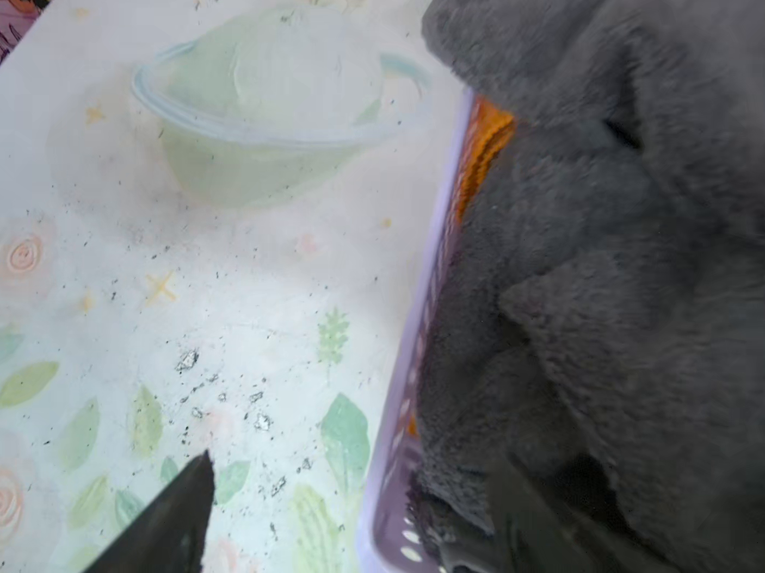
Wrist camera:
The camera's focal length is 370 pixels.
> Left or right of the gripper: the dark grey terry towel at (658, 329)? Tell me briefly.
Should be right.
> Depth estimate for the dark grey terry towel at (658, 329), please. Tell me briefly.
Looks like 119 millimetres.
